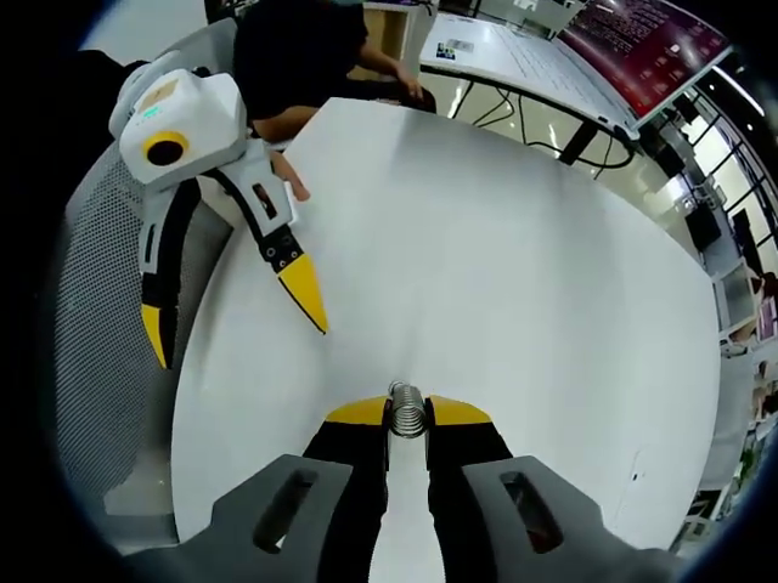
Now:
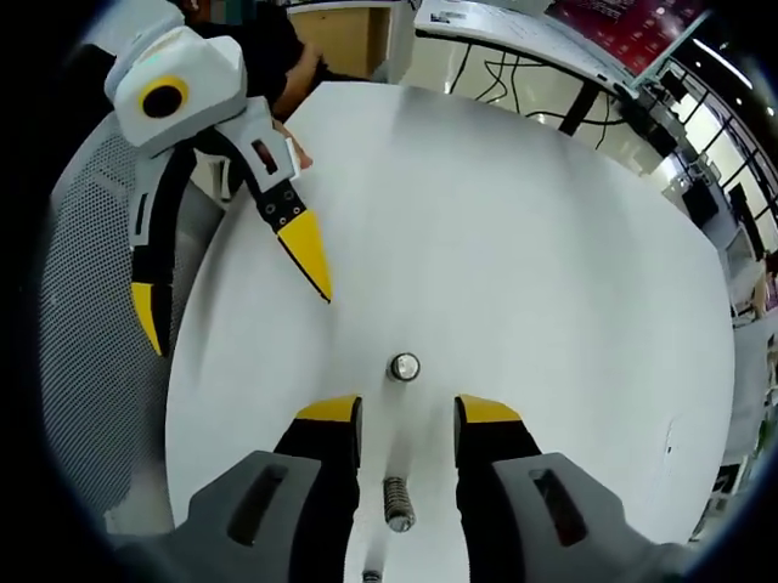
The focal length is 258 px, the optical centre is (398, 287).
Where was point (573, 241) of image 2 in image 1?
[556, 276]
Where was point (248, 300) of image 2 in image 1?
[252, 319]
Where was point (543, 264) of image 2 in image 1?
[524, 299]
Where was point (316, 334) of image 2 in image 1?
[312, 355]
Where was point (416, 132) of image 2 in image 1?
[415, 162]
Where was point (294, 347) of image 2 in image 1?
[292, 365]
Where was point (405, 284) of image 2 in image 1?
[392, 315]
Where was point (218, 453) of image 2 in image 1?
[220, 451]
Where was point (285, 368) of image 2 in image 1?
[283, 382]
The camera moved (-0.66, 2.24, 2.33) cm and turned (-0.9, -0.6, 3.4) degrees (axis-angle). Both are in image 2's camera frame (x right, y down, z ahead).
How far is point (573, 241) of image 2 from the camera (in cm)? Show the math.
Same point in image 1: (556, 276)
Lens distortion: too large to triangulate
Depth by eye ~ 22.2 cm
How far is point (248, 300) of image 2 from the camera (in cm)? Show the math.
Same point in image 1: (252, 319)
Lens distortion: too large to triangulate
Depth by eye ~ 17.8 cm
